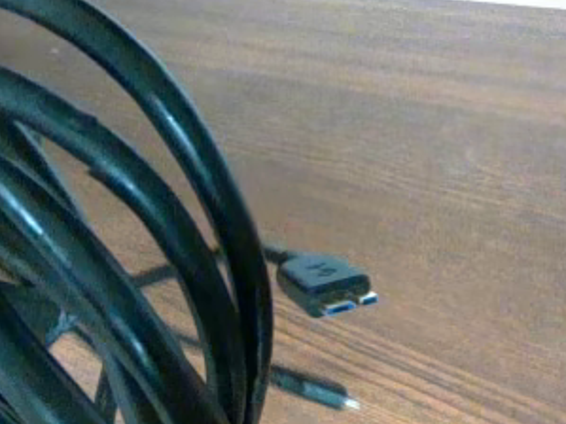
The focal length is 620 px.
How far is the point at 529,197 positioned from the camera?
20.22 inches

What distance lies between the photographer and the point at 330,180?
563 mm

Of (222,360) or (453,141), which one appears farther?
(453,141)

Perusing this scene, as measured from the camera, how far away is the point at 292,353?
0.471m

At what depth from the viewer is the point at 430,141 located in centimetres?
56.8

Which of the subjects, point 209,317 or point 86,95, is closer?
point 209,317

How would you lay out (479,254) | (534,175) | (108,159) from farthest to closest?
(534,175), (479,254), (108,159)

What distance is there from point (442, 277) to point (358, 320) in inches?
2.86

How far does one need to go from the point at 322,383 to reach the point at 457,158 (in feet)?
0.760

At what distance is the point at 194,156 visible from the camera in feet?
0.309

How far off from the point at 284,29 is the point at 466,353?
16.43 inches

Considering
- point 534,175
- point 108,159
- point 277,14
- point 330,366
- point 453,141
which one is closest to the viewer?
point 108,159

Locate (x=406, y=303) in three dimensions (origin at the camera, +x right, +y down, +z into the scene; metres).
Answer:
(0.093, 0.071, 0.479)

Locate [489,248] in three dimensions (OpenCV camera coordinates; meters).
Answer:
(0.159, 0.030, 0.494)

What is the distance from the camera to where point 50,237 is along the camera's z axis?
8.0cm

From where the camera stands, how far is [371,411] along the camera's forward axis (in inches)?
17.07

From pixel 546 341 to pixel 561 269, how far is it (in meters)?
0.060

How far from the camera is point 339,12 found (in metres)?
0.700

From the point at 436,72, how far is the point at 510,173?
0.138 m

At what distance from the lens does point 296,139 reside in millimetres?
602

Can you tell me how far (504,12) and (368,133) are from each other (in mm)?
195

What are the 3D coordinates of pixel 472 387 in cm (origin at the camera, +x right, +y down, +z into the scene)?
(13.0, 12.2, 43.2)

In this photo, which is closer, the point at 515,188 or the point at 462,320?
the point at 462,320
